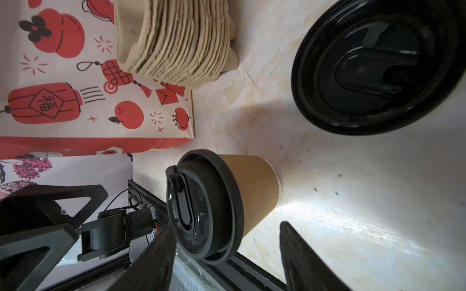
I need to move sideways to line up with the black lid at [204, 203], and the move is 1.7 cm to the left.
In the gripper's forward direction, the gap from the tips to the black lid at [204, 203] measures 2.3 cm.
